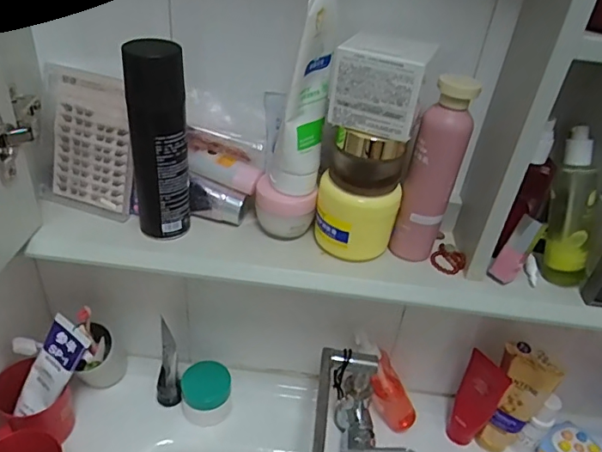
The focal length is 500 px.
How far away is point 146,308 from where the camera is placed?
28.87 inches

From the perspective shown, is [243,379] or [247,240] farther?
[243,379]

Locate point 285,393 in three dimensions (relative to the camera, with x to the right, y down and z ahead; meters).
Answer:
(-0.023, 0.247, 0.746)

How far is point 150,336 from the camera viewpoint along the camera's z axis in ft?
2.451

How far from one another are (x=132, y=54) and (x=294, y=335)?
0.470 meters

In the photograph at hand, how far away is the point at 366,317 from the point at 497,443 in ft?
0.876

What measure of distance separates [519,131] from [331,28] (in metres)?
0.181

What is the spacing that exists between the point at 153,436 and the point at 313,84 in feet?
1.673

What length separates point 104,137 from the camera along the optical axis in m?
0.513

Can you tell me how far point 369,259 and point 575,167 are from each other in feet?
0.689

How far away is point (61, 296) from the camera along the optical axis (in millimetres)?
705

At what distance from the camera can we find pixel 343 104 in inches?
16.82

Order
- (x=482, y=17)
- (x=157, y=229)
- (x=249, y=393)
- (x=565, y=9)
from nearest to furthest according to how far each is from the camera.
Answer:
(x=565, y=9), (x=482, y=17), (x=157, y=229), (x=249, y=393)

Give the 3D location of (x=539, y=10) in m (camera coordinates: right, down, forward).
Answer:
(0.191, -0.172, 0.403)

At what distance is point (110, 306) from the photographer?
2.381 ft

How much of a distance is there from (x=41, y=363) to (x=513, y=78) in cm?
61.5

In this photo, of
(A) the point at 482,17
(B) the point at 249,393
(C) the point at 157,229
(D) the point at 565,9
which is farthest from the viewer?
(B) the point at 249,393

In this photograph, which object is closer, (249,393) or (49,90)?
(49,90)

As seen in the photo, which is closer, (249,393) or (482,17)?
(482,17)

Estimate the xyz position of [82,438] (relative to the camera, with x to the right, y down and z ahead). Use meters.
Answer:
(-0.286, 0.279, 0.660)

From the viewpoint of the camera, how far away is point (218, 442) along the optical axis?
0.688 m

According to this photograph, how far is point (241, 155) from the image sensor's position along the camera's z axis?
0.546 m

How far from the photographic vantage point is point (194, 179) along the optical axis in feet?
1.729
